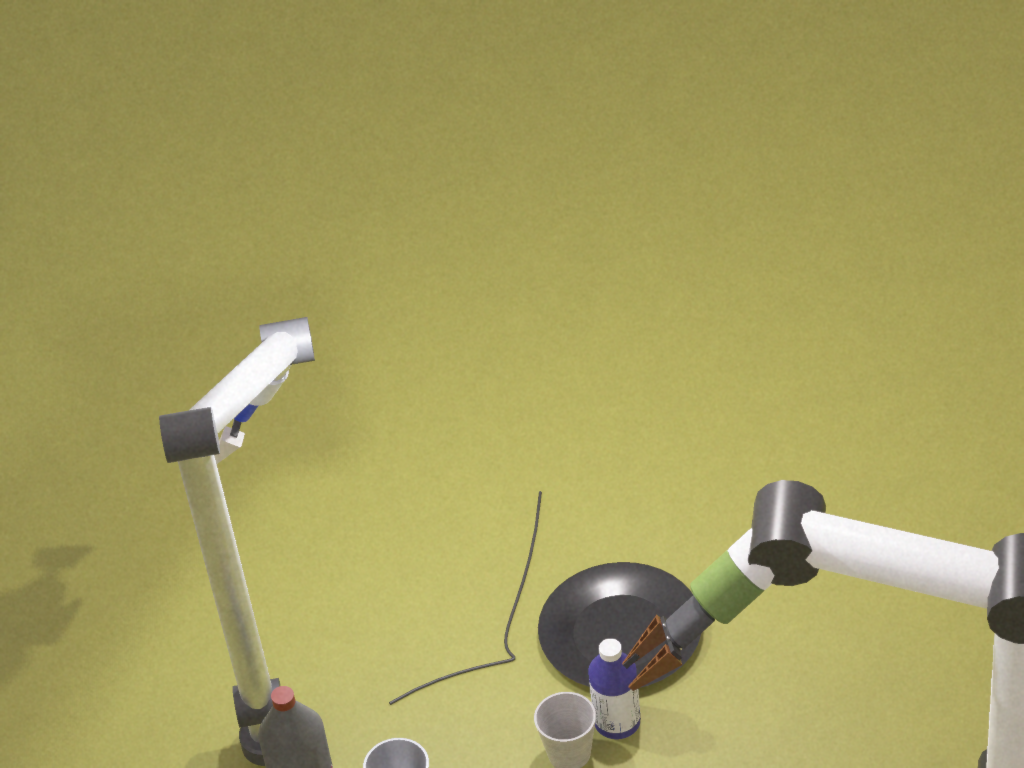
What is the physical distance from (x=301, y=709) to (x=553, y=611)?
0.546 metres

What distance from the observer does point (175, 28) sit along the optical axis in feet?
17.195

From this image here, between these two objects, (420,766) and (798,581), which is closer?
(798,581)

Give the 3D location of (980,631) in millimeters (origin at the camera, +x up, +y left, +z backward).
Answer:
(-356, -674, -4112)

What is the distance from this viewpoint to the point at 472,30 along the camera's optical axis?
5.162 metres

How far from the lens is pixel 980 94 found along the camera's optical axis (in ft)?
16.144

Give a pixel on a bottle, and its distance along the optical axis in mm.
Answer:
(614,692), 3958 mm

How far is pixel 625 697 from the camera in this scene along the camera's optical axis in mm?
3973

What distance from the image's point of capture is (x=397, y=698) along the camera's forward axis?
4.114 m

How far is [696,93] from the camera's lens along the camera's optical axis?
16.363 feet

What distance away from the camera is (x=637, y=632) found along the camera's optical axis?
163.81 inches

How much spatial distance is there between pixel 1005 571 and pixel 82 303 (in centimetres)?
188.6

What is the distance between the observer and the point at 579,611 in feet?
13.767

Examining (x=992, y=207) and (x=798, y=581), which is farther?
(x=992, y=207)

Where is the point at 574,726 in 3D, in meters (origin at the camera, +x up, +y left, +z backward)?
(-0.482, -0.088, -4.028)

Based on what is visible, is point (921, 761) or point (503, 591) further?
point (503, 591)

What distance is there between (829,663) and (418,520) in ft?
2.226

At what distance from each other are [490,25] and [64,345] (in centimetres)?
102.7

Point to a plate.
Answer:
(608, 614)
